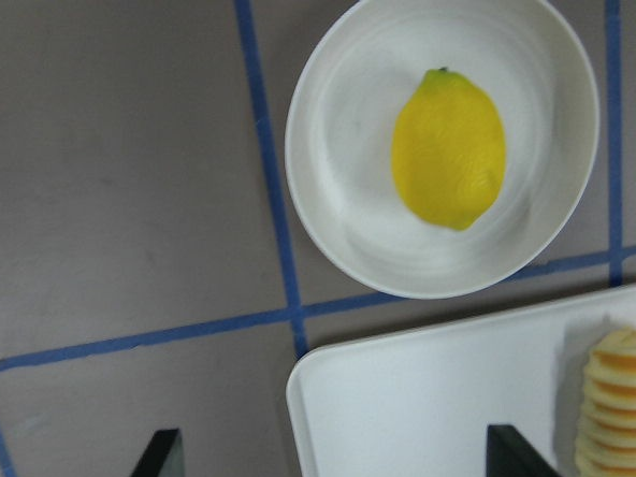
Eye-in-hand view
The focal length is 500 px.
Would the hand remain short of the bowl seen at 515,47 following a 100 mm forward move along its axis? Reply YES or NO.
YES
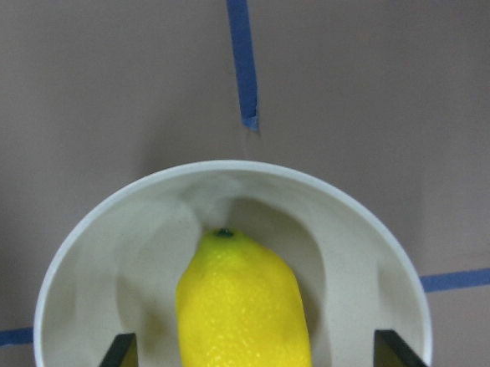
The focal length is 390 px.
Would the hand remain short of the bowl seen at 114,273 following a 51 mm forward move along its axis? Reply YES or NO.
NO
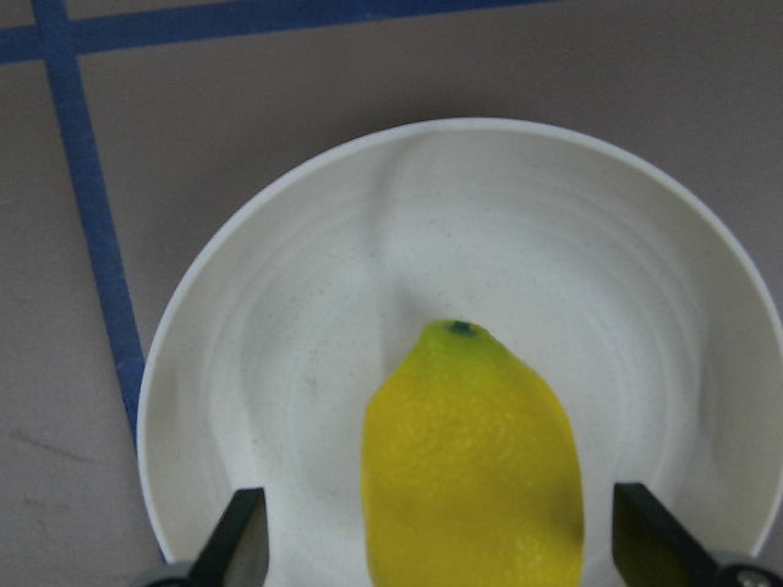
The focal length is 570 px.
Would the hand remain short of the bowl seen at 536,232 following a 40 mm forward move along its axis? Reply YES or NO.
NO
